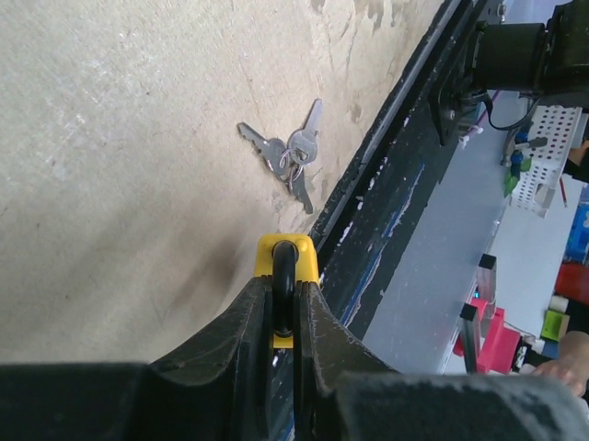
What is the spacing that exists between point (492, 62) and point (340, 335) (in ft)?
1.28

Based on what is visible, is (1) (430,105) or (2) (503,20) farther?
(2) (503,20)

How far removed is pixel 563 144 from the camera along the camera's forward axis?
0.76m

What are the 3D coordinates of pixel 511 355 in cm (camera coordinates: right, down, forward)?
(50.1, 31.2, 89.5)

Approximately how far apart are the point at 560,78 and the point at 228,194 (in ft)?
1.09

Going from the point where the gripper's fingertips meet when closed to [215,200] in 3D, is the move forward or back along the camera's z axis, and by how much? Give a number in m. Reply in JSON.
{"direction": "forward", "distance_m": 0.034}

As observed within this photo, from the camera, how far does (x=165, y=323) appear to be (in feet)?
0.57

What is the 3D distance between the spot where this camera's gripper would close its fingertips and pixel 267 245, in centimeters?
2.1

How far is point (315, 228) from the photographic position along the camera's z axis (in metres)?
0.26

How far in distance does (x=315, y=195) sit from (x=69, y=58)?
0.16m

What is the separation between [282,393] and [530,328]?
2.45m

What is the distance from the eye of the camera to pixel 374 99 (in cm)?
28.1

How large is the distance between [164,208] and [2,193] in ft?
0.18

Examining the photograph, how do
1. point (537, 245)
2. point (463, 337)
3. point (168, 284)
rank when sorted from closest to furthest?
point (168, 284) → point (463, 337) → point (537, 245)

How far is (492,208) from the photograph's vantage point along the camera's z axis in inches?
28.62

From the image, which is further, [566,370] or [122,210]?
[566,370]

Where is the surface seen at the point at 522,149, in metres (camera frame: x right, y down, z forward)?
(0.462, -0.144, 0.787)

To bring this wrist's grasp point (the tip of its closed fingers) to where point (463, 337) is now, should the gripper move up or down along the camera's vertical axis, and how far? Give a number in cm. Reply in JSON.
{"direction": "down", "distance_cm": 21.4}

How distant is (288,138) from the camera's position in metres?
0.21

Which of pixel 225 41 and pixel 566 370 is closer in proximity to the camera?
pixel 225 41

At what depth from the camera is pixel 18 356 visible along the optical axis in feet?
0.42

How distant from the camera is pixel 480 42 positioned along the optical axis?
1.257 ft

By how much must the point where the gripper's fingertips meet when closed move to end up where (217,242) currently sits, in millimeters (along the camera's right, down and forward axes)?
(-33, -15, 41)

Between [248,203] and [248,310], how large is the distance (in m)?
0.10

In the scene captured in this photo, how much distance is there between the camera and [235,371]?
0.247ft

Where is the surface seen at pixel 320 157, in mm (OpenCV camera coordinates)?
(16, -39, 244)

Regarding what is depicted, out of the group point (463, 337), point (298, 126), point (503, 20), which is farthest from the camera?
point (463, 337)
